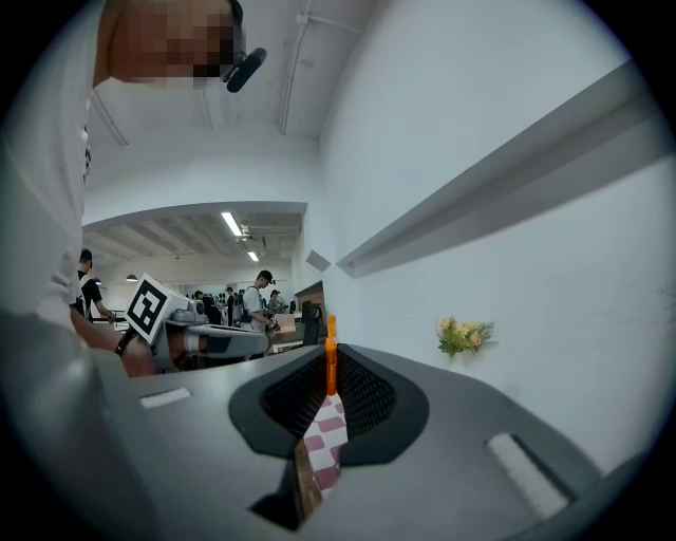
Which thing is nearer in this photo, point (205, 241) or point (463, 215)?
point (463, 215)

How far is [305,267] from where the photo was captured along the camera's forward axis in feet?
10.778

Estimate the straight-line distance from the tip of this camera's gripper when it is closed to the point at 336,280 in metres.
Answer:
1.250

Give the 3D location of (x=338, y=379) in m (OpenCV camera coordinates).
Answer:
(0.001, 0.078, 0.098)

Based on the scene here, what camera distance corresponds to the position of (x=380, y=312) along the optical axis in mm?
1033

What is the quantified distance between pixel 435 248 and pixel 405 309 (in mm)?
368

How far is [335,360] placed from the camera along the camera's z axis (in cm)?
10.1

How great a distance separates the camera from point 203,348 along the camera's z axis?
5.73 inches

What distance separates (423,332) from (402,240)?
0.480m

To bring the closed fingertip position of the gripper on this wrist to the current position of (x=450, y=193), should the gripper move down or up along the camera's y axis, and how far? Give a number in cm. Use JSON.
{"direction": "up", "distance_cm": 29.9}

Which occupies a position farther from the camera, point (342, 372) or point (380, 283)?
point (380, 283)

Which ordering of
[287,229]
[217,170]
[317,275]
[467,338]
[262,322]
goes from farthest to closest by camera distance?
[287,229] → [317,275] → [262,322] → [217,170] → [467,338]

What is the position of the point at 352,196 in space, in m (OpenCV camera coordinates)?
(0.095, -0.469, 0.984)

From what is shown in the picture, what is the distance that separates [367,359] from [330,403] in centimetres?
71.4

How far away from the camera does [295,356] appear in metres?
0.094

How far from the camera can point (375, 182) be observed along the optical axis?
2.390 ft

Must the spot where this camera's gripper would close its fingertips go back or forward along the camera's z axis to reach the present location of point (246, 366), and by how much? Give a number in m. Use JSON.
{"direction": "back", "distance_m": 0.038}

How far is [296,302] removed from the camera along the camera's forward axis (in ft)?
19.371

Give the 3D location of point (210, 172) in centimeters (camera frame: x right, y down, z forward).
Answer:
(-132.0, -99.2, 125.2)

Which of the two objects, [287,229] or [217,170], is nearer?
[217,170]

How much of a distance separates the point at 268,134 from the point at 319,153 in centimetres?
70.0

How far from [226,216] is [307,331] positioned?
2709 millimetres

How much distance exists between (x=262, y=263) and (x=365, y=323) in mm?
5660

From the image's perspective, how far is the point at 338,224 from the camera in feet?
4.080

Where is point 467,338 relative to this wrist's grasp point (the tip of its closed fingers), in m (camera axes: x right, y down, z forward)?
(0.416, 0.170, 0.291)

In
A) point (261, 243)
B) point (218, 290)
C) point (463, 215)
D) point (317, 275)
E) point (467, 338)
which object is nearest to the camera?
point (467, 338)

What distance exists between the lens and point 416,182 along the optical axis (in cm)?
49.0
